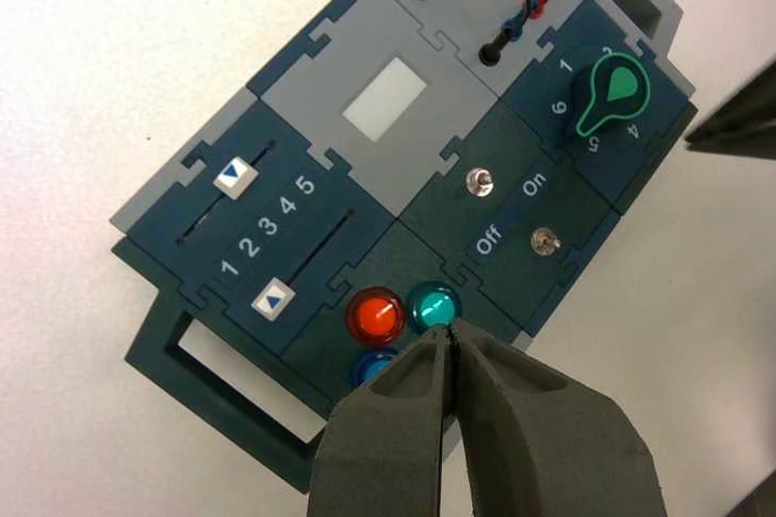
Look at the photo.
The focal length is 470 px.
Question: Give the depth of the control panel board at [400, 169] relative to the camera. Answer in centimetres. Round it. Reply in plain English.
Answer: The depth is 27 centimetres.

